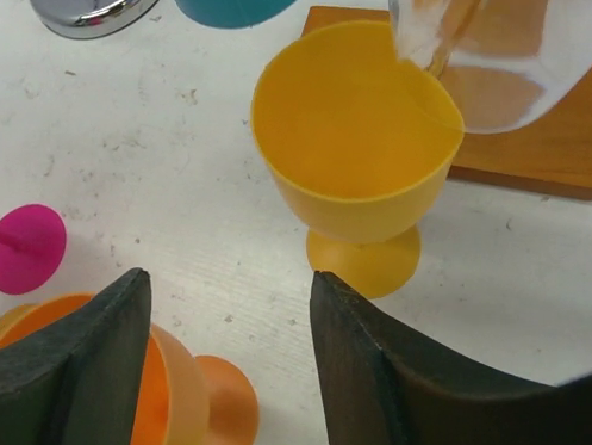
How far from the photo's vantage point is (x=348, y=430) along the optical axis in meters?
0.097

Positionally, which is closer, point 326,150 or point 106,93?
point 326,150

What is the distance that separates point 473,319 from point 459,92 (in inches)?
7.59

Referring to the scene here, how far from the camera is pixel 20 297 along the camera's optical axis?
37.7cm

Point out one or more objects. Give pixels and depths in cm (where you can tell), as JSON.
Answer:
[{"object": "wooden block", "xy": [548, 143], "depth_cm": 34.5}, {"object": "yellow glass", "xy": [356, 143]}, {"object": "orange glass", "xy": [174, 394]}]

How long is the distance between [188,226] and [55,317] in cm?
18.7

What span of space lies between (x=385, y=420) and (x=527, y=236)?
30.0 cm

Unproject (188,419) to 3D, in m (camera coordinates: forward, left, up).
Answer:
(0.183, 0.039, -0.071)

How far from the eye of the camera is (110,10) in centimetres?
44.7

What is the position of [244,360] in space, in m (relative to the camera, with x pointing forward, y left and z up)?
(0.339, 0.034, -0.091)

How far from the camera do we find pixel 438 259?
345 mm

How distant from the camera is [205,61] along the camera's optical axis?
0.428 meters

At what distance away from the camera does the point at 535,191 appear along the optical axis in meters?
0.350

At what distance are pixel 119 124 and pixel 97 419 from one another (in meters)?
0.371

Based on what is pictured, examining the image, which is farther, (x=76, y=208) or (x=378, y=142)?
(x=76, y=208)

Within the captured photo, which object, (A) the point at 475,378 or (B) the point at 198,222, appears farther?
(B) the point at 198,222

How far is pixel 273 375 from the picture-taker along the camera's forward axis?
0.334 meters

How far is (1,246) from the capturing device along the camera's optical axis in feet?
1.287
